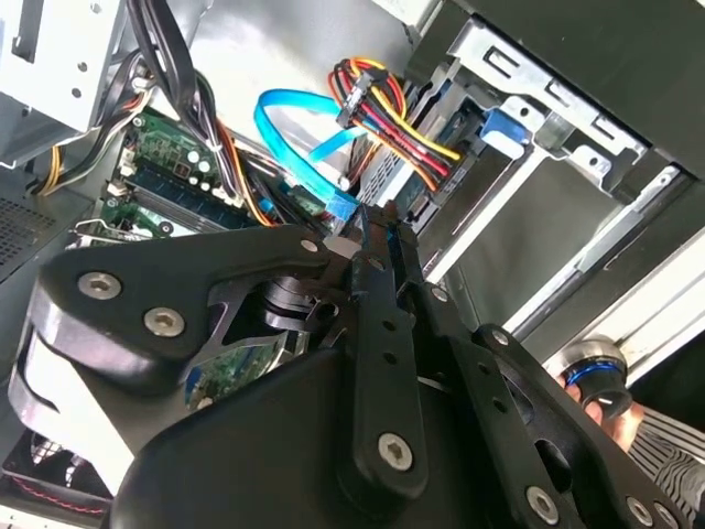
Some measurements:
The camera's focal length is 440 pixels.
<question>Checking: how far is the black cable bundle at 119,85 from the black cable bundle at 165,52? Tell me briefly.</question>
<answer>Just about 0.062 m.</answer>
